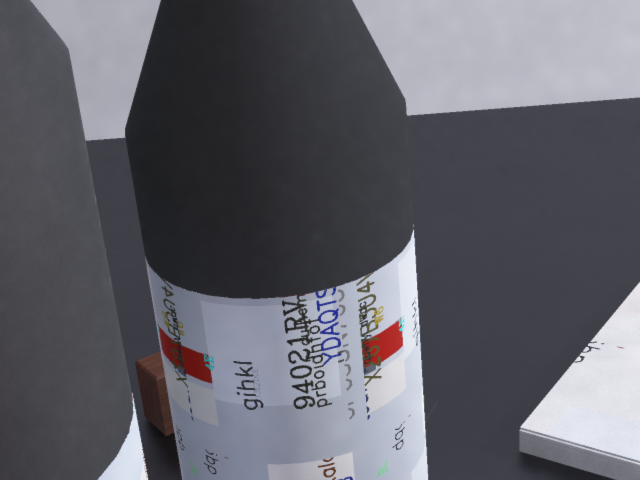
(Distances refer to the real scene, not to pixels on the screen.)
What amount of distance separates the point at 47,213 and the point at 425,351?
0.368m

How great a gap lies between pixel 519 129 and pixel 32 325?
629 mm

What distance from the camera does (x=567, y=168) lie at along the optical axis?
0.738m

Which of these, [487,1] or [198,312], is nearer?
[198,312]

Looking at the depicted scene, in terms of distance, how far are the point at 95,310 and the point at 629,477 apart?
0.292 meters

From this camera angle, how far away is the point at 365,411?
1.070 ft

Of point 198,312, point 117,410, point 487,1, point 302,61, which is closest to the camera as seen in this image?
point 117,410

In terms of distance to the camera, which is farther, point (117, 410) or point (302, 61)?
point (302, 61)

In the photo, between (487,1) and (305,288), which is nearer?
(305,288)

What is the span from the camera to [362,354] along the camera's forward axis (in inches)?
12.55

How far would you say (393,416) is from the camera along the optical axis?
0.335 m

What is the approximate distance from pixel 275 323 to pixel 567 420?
0.213m

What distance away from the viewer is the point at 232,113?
0.289m

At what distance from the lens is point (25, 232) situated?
0.205 m

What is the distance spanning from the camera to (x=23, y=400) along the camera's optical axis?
0.696ft

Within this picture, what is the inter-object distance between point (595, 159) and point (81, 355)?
571mm

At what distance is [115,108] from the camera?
2.899 feet

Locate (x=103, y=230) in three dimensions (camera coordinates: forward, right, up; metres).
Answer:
(0.715, -0.129, 0.006)

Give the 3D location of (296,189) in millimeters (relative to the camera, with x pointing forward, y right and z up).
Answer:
(292, -6, 12)

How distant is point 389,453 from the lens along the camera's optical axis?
33.8 cm

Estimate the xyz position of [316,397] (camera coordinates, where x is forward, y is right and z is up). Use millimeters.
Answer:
(318, -1, -42)

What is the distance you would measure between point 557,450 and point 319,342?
0.196 m

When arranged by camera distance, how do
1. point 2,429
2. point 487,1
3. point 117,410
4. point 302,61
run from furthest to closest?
1. point 487,1
2. point 302,61
3. point 117,410
4. point 2,429
